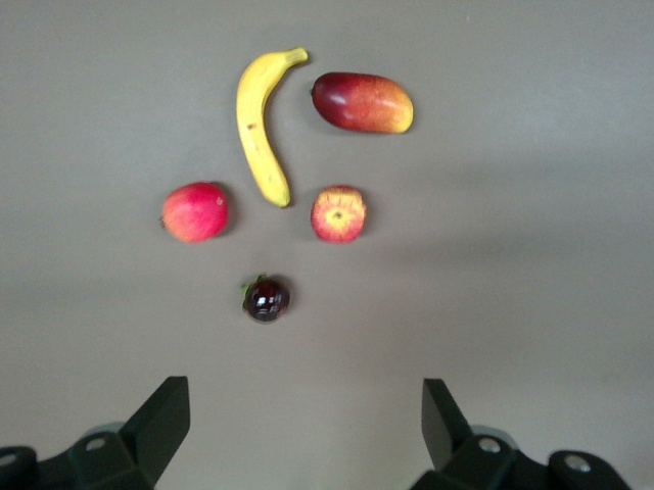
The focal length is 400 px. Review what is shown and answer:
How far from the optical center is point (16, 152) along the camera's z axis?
1.737 ft

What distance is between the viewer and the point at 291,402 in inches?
23.88

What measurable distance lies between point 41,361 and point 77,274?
16.4cm

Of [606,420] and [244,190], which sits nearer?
[244,190]

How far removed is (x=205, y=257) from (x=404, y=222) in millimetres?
279

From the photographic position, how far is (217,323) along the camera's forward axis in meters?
0.579

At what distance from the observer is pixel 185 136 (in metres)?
0.517

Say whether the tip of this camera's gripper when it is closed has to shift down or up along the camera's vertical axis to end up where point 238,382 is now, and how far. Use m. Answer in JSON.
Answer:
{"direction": "down", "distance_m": 0.141}

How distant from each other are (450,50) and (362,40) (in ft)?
0.352

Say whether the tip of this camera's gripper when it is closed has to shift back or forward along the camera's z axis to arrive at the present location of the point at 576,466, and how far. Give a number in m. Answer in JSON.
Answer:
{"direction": "back", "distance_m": 0.070}

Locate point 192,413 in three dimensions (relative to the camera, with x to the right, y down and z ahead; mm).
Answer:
(-217, 260, 621)

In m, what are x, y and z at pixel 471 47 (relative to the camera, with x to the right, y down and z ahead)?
(0.171, -0.244, 0.475)

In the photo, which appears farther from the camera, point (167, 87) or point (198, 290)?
point (198, 290)

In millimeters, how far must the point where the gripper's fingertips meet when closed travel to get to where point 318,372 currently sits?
444

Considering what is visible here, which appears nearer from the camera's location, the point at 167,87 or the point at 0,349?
the point at 167,87

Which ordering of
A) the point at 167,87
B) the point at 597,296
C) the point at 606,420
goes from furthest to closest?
1. the point at 606,420
2. the point at 597,296
3. the point at 167,87

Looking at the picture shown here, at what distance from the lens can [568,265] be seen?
20.93 inches

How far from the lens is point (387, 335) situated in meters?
0.571

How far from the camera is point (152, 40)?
1.608 ft

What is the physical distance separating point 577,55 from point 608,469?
525 millimetres

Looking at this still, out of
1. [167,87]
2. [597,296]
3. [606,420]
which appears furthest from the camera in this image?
[606,420]

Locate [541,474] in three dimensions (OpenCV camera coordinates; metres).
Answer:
(0.054, 0.057, 0.100)

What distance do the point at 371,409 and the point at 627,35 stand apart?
59.1 cm

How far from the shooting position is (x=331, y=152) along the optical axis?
1.686ft

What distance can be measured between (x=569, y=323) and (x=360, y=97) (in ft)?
1.384

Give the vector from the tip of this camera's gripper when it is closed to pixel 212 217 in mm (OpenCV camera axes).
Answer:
(-134, -101, 318)

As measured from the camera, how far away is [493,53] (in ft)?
1.559
